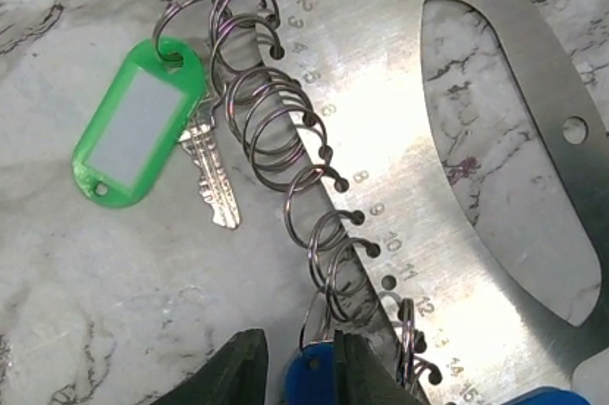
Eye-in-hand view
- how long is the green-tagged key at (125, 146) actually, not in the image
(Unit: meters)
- I'd put the green-tagged key at (125, 146) at 0.049 m.
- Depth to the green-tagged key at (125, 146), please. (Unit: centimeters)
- 15.6 cm or so.
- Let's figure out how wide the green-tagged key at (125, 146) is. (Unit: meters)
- 0.023 m, roughly.
